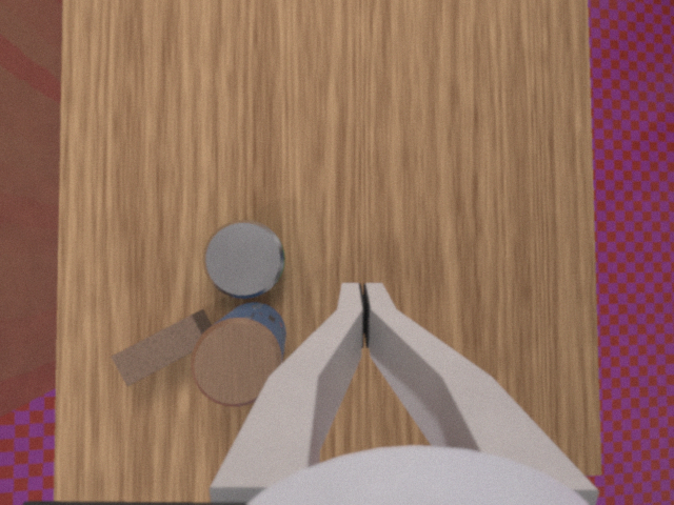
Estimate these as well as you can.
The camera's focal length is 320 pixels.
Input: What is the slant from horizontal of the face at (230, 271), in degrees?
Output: 0
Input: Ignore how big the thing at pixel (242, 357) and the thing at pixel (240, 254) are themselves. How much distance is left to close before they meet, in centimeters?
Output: 0.8
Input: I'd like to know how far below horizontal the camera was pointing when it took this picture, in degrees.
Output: 83
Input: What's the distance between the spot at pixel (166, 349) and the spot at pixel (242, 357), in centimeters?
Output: 10.9
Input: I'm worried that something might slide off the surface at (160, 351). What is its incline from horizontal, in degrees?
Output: 0
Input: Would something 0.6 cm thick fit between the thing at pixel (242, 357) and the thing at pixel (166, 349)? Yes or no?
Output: no
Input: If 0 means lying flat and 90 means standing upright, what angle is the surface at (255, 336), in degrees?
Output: 0
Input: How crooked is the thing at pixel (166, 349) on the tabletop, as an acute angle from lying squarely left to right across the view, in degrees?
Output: 28
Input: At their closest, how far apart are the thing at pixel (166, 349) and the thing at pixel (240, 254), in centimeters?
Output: 3.3
